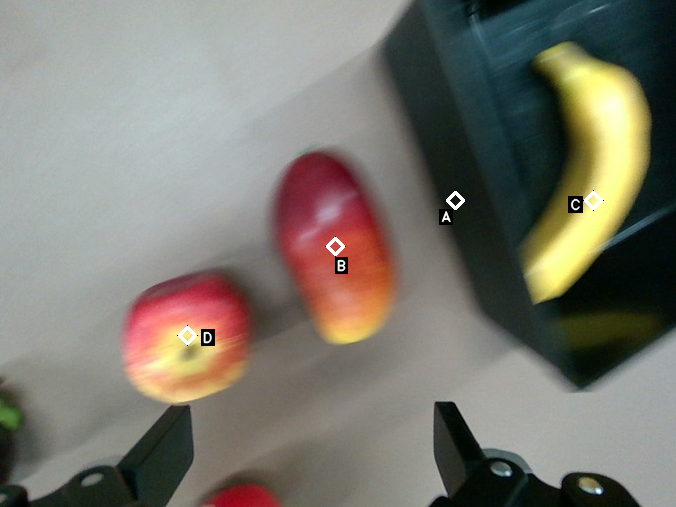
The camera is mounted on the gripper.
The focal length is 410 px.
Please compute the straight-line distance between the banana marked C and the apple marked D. approx. 28.4 centimeters
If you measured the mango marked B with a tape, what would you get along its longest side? approx. 11.5 centimeters
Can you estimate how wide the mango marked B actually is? approx. 5.9 centimeters
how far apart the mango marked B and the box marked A approx. 8.9 centimeters
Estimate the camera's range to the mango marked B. approx. 22.6 centimeters
